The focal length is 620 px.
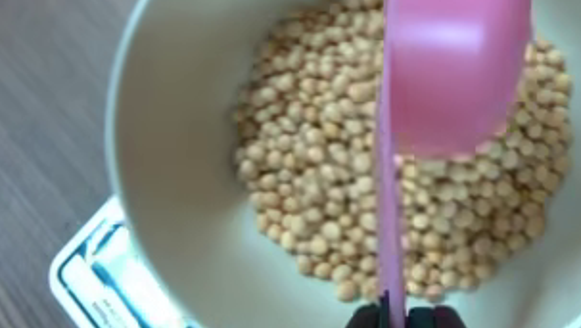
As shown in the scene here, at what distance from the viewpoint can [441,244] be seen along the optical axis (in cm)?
21.7

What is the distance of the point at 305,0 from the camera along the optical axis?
0.242 m

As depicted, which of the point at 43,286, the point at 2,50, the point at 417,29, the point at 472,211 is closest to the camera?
the point at 417,29

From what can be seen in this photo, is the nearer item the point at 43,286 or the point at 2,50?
the point at 43,286

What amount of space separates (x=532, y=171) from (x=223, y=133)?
0.113 m

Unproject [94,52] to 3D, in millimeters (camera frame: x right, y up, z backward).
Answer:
(-95, 56, -328)

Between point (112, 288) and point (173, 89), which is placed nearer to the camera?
point (173, 89)

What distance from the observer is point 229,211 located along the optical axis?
230mm

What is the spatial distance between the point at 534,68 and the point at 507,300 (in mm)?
84

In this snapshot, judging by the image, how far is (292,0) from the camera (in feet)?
0.788

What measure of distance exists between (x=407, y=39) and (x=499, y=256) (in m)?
0.117

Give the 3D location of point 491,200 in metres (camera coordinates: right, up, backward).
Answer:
(0.072, -0.013, -0.215)

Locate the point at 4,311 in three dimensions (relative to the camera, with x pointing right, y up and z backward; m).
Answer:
(-0.125, -0.065, -0.312)

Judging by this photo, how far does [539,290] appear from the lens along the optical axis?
188 mm

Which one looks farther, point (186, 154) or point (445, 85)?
point (186, 154)

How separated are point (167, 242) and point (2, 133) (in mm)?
172

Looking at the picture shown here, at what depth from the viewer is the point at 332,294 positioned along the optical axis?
228 mm

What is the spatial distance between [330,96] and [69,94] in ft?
0.510

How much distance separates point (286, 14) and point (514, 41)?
5.05 inches

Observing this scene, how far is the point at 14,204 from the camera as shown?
1.057ft

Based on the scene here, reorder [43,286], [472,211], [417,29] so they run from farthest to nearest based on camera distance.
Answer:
[43,286]
[472,211]
[417,29]

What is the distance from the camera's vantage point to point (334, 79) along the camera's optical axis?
9.02 inches

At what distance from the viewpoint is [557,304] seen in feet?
0.558
